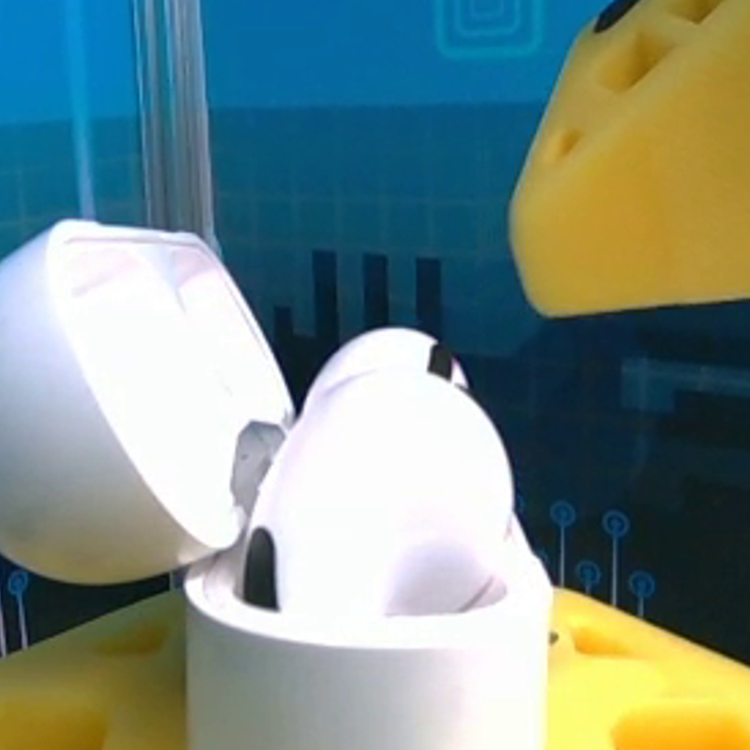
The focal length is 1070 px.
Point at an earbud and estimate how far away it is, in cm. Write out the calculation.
Location: (384, 510)
Opposite edges: (261, 491), (513, 491)
Apparent size = 513 - 261 = 252 px
Physical size ≈ 1.5 cm
Distance = focal length * physical size / apparent size = 1070 * 1.5 / 252 = 6.4 cm
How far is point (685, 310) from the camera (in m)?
0.653
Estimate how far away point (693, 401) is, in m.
0.662
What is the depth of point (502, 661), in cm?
5.4
